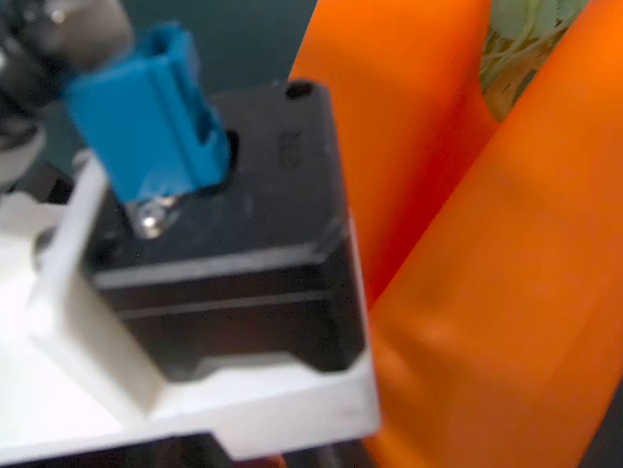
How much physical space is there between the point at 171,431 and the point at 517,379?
10.7cm

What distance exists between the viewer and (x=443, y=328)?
0.151 metres

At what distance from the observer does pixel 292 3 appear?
0.300 m

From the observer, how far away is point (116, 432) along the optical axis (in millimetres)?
72

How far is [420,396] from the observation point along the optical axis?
0.151 metres

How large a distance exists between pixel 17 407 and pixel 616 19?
0.591ft

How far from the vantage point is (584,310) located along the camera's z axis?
0.145 metres

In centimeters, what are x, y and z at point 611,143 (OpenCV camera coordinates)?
(8.2, -2.5, 14.2)

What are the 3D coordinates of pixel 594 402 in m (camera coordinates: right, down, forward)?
(0.081, 0.045, 0.157)

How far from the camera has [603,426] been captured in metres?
0.221

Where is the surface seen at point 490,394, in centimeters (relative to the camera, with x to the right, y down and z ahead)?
(4.9, 4.2, 14.7)

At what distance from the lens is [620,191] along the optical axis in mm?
142

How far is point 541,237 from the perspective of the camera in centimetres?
14.7

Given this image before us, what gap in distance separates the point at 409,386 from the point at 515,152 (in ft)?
0.248

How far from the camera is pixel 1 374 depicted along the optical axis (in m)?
0.074
